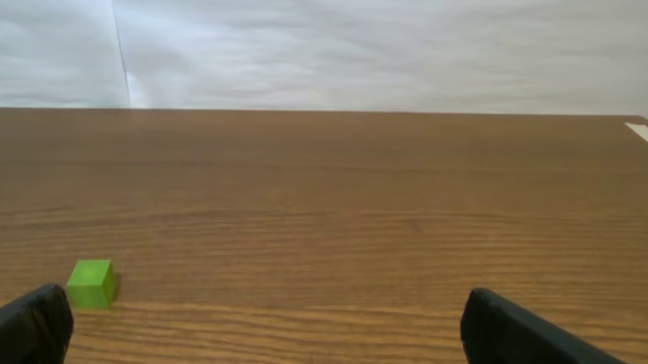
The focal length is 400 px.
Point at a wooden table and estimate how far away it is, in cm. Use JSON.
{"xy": [388, 207], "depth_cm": 41.4}
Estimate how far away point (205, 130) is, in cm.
56.2
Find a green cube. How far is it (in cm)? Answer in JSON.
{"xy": [92, 282], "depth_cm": 29.4}
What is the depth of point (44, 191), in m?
0.436
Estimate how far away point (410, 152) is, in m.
0.510
